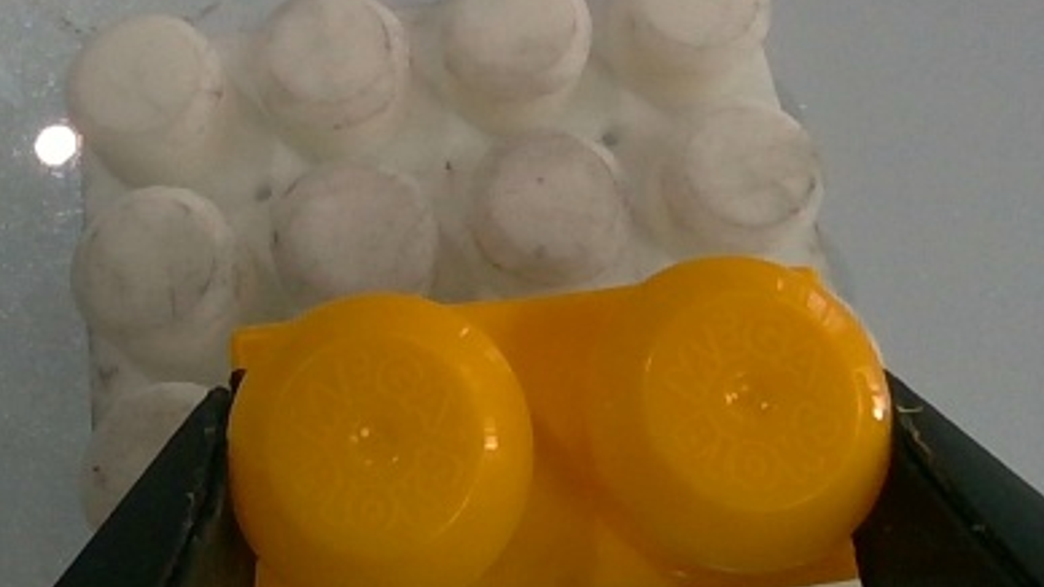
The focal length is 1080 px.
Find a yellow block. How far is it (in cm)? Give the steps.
Location: (674, 437)
Opposite edges: (234, 481), (888, 405)
Span in pixels = √((888 - 234)² + (481 - 405)²) = 658 px
True span ≈ 5.3 cm
Distance from the camera = focal length × true span / span in pixels = 1080 × 5.3 / 658 = 8.7 cm
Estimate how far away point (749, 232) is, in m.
0.161
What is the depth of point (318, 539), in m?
0.082
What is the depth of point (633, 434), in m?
0.086
